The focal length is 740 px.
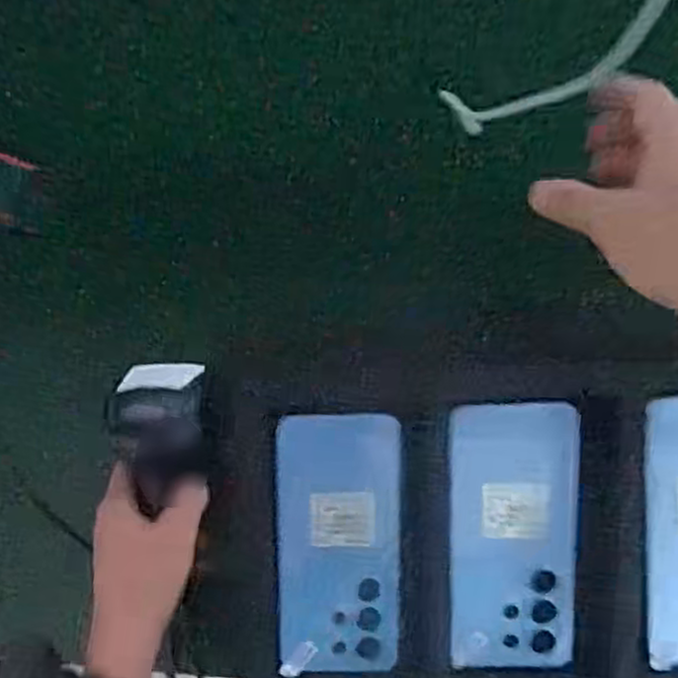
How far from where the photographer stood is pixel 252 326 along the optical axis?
484 millimetres

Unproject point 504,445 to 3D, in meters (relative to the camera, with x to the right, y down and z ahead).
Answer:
(0.102, 0.070, 0.477)

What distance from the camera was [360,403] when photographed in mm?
481

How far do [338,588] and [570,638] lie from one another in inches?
6.03

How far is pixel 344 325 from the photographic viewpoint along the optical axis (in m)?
0.488

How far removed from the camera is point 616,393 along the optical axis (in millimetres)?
476

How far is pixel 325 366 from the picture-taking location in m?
0.486

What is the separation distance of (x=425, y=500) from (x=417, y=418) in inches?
2.06

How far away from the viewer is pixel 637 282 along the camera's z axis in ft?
1.266

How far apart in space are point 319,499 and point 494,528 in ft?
0.372

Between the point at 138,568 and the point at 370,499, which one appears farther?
the point at 370,499

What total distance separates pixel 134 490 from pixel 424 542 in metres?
0.188

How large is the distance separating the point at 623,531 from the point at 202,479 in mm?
270

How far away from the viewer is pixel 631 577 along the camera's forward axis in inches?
18.69

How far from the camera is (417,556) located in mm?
468

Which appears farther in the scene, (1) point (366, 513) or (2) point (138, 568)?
(1) point (366, 513)

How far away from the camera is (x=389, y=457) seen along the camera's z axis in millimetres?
472

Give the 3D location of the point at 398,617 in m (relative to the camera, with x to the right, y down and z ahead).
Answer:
(0.039, 0.181, 0.461)

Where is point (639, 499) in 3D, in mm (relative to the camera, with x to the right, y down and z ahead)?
(186, 104, 475)

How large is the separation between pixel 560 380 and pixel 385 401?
0.106 metres
